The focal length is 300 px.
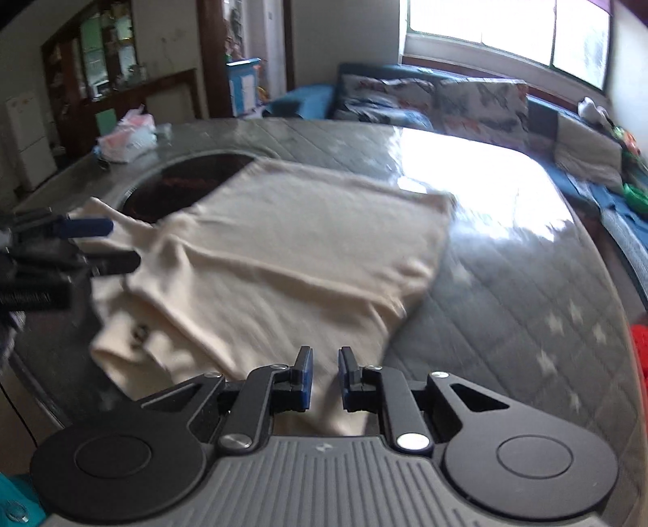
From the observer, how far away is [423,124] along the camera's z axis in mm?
1530

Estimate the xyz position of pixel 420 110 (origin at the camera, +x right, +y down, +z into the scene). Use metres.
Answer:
(0.609, -1.082, 1.620)

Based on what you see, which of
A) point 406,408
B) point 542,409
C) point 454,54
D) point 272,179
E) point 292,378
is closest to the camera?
point 406,408

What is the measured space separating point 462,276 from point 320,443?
0.239 m

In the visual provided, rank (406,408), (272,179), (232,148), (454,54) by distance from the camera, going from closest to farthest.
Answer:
(406,408), (272,179), (232,148), (454,54)

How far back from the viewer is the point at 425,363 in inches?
7.70

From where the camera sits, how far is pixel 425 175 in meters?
0.407

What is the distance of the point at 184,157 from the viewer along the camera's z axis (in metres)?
0.498

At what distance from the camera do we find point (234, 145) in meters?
0.521

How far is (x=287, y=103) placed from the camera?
1337 millimetres

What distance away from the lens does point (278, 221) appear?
0.309 metres

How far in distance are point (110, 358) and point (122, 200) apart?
0.331 meters

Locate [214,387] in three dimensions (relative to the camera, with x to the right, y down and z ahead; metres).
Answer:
(-0.032, 0.031, 0.080)

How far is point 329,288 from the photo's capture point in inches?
8.98

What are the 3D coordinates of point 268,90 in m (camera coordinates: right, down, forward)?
(-0.829, -2.835, 3.775)

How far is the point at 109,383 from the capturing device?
0.180 m

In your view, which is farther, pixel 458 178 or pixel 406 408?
pixel 458 178

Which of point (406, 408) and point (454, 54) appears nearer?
point (406, 408)

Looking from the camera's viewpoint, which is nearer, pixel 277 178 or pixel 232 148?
pixel 277 178

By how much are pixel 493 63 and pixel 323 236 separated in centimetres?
277.4

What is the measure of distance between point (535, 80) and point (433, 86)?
1.275 meters

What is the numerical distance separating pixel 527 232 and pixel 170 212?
45.8 centimetres

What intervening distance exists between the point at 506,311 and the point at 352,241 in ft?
0.511
